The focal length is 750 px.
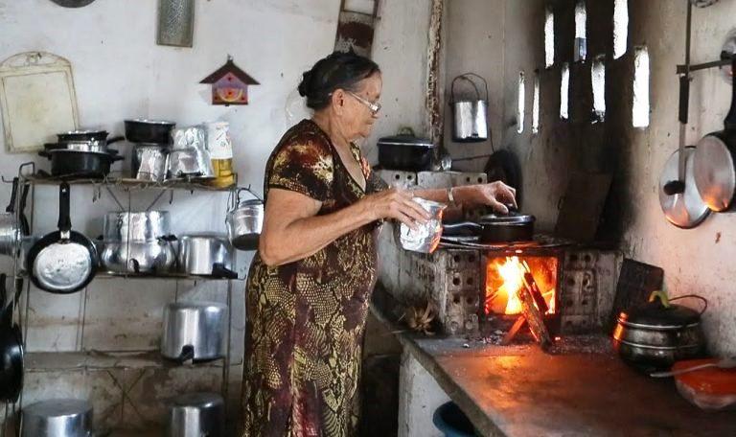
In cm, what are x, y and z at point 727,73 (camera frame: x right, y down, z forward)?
(111, -45, 229)

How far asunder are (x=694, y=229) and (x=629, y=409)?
2.56 ft

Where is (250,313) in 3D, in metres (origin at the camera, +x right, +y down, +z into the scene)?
(-0.37, 0.30, 2.37)

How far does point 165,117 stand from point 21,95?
0.74 metres

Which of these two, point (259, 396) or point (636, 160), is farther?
point (636, 160)

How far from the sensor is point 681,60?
8.48 ft

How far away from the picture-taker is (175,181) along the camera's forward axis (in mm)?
3707

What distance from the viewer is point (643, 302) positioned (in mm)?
2779

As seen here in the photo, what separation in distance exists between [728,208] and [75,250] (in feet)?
9.49

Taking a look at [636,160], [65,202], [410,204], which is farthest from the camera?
[65,202]

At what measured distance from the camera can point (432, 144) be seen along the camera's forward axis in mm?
3986

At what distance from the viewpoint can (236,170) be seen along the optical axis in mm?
4121

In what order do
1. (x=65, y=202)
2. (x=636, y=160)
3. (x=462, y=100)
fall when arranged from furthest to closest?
(x=462, y=100) > (x=65, y=202) > (x=636, y=160)

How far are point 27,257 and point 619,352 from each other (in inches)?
110

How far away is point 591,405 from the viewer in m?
2.05

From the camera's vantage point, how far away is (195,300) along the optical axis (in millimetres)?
4184

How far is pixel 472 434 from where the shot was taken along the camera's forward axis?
268 centimetres

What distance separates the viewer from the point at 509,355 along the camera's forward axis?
264 centimetres

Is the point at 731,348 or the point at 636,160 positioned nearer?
the point at 731,348

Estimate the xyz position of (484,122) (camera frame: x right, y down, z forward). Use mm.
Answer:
(648, -536, 4152)

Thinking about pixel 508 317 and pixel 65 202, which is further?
pixel 65 202

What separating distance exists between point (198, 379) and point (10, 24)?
214 centimetres

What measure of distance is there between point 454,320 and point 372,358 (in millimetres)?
1153
